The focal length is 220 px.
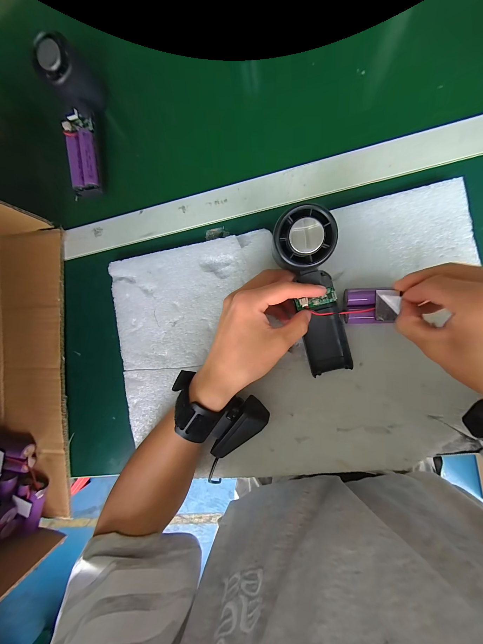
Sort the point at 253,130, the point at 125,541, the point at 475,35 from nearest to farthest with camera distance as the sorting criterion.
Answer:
the point at 125,541 → the point at 475,35 → the point at 253,130

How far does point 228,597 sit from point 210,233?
1.155 feet

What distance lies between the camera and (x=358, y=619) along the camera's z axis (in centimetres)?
14.3

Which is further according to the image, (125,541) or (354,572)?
(125,541)

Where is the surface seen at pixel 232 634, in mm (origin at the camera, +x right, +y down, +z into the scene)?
(-6, 224, 160)

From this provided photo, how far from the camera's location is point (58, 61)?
0.858 feet

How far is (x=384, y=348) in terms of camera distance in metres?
0.233

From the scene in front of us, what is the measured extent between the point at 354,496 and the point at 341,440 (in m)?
0.053

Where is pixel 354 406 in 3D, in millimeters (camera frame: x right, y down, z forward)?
(121, 91, 239)

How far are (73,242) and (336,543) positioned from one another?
447mm

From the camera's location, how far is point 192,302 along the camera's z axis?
26.9 cm

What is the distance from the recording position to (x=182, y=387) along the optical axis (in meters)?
0.221

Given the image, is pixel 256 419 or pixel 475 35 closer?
pixel 256 419

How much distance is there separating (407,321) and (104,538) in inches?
13.24

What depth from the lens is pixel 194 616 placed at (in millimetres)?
182

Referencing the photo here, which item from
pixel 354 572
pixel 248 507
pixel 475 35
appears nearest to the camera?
pixel 354 572

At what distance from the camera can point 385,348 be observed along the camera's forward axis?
233 mm

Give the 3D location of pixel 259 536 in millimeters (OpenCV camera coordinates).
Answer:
(18, 220, 228)

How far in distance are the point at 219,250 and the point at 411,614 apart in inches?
12.68

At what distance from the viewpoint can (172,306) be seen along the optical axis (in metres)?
0.273

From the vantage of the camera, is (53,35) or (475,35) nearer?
(53,35)

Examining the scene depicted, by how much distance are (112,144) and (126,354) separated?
1.016ft

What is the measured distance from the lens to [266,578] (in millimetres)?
187
